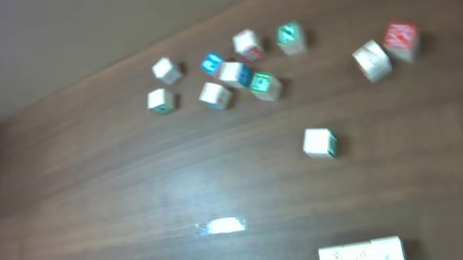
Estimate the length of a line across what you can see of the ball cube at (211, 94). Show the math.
Physical size ≈ 4.4 cm
Opposite edges: (202, 91), (229, 101)
Size in the image = √((229 - 202)² + (101 - 91)²) = 29 px
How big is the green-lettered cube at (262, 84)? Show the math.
Physical size ≈ 4.6 cm
Opposite edges: (251, 81), (281, 91)
Size in the image = √((281 - 251)² + (91 - 81)²) = 32 px
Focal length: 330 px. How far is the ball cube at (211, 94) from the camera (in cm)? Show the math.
Depth = focal length × physical size / size in the image = 330 × 4.4 / 29 = 50.1 cm
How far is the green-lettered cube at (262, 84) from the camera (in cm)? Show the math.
Depth = focal length × physical size / size in the image = 330 × 4.6 / 32 = 47.4 cm
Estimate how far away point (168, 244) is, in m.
0.517
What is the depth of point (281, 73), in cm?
49.5
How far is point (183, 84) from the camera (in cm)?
58.4
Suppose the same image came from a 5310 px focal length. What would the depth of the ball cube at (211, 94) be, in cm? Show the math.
Depth = focal length × physical size / size in the image = 5310 × 4.4 / 29 = 805.7 cm
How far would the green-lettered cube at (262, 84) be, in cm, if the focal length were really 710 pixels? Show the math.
Depth = focal length × physical size / size in the image = 710 × 4.6 / 32 = 102.1 cm
